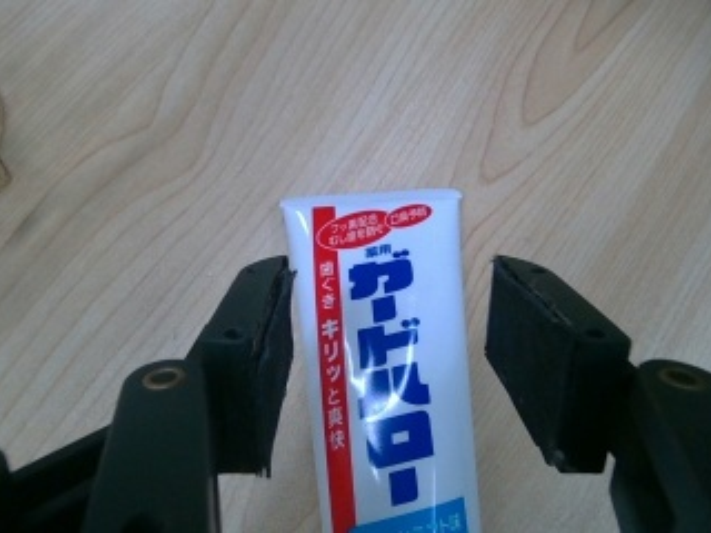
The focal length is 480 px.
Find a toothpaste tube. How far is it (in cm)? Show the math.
Location: (374, 240)
Edge pixels: (308, 369), (466, 359)
Apparent size = sqrt((466 - 308)^2 + (369 - 359)^2) = 158 px
Real size ≈ 4.6 cm
Depth = focal length * real size / apparent size = 480 * 4.6 / 158 = 14.0 cm
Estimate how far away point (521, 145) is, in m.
0.18
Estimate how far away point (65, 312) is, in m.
0.17
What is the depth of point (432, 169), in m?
0.17
